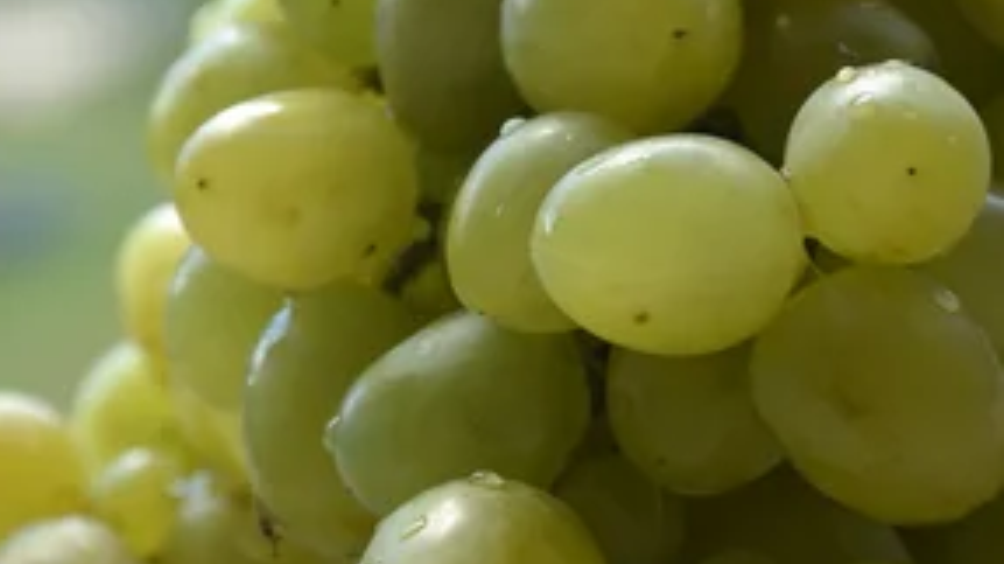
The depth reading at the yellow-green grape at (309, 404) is 30 cm.
